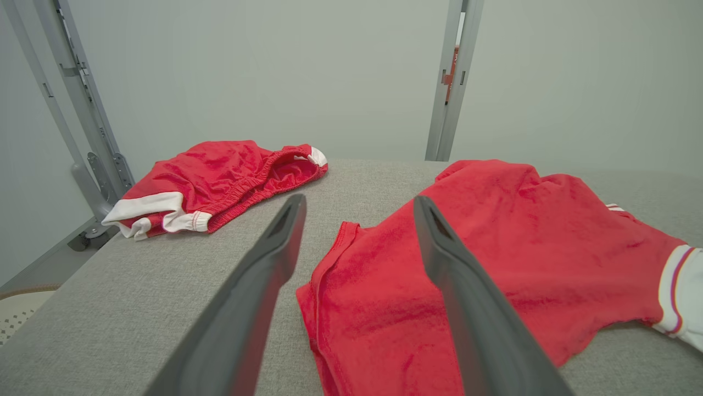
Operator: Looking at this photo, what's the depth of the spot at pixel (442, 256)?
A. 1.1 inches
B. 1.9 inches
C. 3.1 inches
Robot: C.
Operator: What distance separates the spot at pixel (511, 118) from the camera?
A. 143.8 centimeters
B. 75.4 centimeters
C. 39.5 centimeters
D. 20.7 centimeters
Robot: B.
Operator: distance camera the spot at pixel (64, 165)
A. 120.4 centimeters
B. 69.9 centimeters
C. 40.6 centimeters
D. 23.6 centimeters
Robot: B.
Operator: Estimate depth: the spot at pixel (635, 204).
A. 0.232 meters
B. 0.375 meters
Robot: B.
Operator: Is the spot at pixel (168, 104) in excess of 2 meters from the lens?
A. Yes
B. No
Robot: B.
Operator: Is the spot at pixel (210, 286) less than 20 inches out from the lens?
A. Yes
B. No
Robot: A.
